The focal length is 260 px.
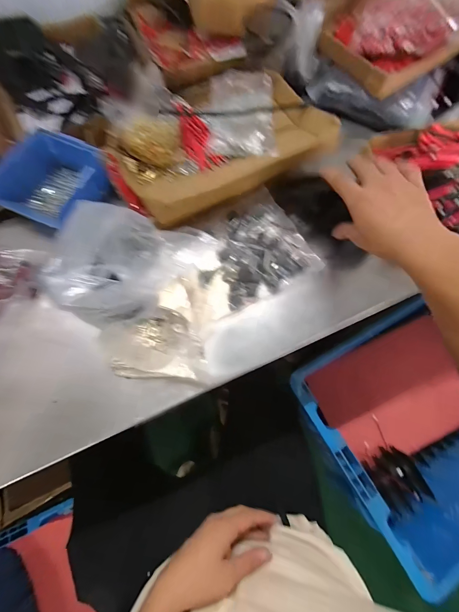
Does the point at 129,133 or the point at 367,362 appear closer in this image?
the point at 129,133

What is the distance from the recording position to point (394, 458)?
61.2cm

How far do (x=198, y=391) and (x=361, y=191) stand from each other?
0.31 meters

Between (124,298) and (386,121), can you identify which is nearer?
(124,298)

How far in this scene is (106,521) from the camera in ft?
1.65

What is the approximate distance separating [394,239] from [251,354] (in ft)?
0.71

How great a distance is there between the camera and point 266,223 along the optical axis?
0.40 m

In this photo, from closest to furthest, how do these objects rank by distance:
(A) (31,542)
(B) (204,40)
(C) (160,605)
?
1. (C) (160,605)
2. (B) (204,40)
3. (A) (31,542)

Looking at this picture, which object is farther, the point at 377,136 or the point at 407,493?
the point at 407,493

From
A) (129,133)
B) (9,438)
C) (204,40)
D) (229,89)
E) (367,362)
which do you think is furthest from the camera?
(367,362)

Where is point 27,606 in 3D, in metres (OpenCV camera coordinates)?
(-0.672, 1.000, 0.858)

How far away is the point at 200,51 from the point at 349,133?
35.4 cm

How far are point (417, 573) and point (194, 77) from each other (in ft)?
3.18

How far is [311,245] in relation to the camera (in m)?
0.41

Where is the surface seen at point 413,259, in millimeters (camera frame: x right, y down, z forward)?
(180, -46, 252)

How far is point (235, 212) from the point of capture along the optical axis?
0.41m

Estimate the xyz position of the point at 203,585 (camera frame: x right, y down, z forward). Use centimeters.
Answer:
(-3.0, 31.6, 29.1)

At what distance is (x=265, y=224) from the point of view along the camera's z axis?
40.2 centimetres

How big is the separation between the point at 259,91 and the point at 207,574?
70.7cm

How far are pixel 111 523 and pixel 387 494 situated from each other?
0.59m

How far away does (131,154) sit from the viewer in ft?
1.39

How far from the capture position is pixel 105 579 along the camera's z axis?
1.526 ft

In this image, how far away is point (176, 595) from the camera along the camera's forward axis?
0.28 m
